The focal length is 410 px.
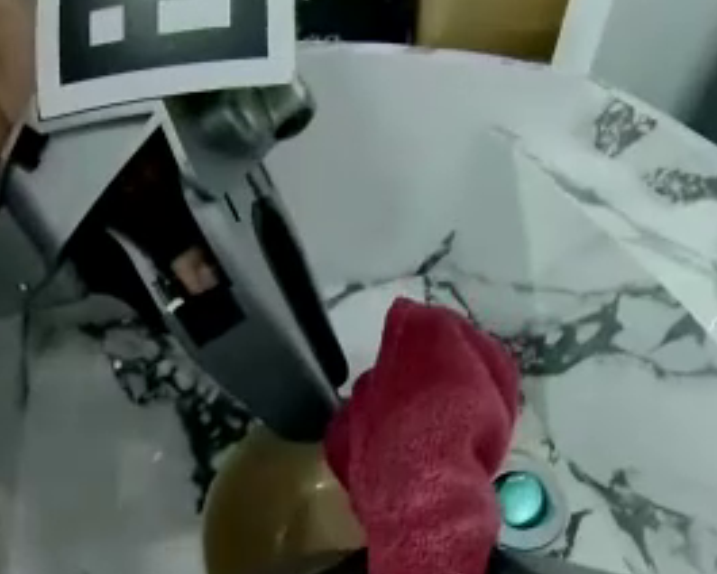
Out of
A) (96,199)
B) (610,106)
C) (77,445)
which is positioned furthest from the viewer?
(610,106)

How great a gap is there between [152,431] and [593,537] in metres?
0.261

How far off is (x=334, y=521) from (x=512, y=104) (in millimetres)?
281

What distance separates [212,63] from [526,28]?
2.571 ft

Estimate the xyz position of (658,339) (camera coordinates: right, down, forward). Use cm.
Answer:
(13.0, 2.0, 14.7)

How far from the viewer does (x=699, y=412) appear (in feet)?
0.416

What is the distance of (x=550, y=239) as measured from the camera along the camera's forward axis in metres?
0.214

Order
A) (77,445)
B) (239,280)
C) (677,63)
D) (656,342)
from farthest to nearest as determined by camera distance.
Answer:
(677,63) → (77,445) → (656,342) → (239,280)

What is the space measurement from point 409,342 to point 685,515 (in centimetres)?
15.8

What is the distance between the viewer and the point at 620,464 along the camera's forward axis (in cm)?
17.0

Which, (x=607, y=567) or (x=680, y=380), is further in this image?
(x=607, y=567)

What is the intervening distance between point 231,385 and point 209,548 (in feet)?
0.217

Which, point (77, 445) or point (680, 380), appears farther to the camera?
point (77, 445)

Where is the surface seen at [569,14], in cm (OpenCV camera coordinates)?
(31.5, -44.6, 54.7)

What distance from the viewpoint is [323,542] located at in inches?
6.88

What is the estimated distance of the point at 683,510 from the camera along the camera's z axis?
0.429 feet

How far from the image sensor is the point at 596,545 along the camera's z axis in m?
0.174

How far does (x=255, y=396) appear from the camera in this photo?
0.149 metres

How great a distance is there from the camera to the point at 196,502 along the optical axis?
0.191 metres

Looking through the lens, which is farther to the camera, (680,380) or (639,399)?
(639,399)

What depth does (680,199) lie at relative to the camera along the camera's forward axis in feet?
0.659

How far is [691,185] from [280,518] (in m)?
0.291

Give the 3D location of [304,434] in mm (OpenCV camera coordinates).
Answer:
(-24, 62, 166)
